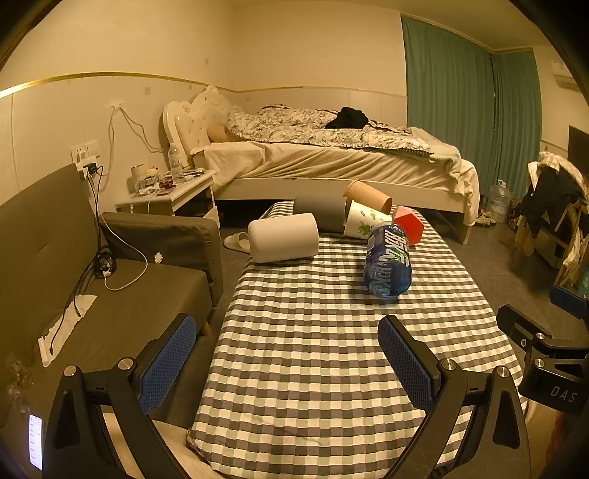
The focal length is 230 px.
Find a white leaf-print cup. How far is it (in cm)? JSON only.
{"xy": [363, 220], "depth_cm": 38.0}
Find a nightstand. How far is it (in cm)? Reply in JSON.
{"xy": [169, 192], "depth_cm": 88.8}
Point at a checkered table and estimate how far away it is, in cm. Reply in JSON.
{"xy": [313, 369], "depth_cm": 20.6}
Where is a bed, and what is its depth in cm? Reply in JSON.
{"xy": [331, 162], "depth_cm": 121.2}
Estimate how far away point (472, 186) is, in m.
1.083
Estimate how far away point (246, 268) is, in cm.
35.3
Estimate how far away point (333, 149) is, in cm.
119.1
